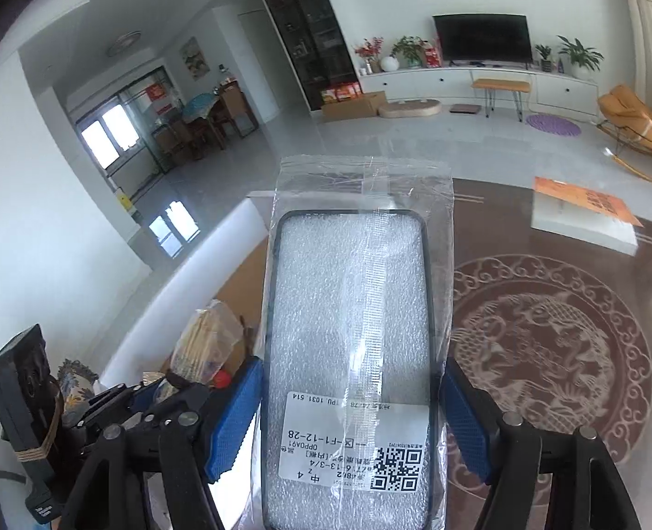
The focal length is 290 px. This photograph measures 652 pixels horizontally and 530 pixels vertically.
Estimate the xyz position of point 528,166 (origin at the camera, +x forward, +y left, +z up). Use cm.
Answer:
(132.9, -119.7, 62.7)

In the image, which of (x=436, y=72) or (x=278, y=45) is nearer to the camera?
(x=436, y=72)

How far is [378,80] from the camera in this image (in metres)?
2.502

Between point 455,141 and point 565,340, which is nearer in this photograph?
point 565,340

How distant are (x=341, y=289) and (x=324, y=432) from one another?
2.39 inches

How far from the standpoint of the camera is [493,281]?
1.111ft

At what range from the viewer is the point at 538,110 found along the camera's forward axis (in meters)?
1.725

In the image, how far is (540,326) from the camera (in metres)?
0.268

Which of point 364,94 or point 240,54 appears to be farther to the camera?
point 240,54

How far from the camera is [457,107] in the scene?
215.9 centimetres

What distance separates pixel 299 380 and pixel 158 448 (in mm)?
63

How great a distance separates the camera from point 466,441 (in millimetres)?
72

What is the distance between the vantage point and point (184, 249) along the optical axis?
6.805 feet

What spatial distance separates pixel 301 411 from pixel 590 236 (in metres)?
0.479

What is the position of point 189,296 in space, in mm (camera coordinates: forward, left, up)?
(459, 242, -52)

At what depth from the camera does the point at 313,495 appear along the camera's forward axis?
0.090 metres

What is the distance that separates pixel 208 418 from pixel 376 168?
0.133 m
